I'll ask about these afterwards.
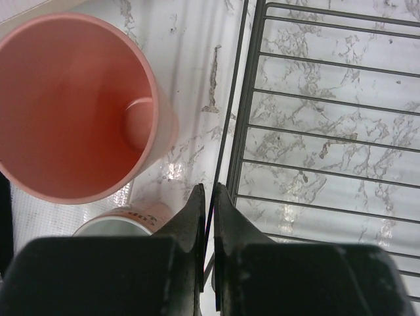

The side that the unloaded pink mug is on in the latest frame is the left.
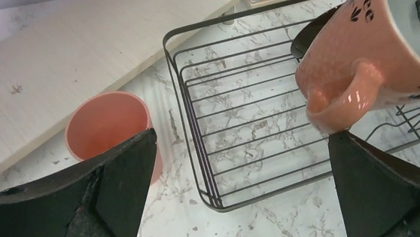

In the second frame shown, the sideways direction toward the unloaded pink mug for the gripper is right.
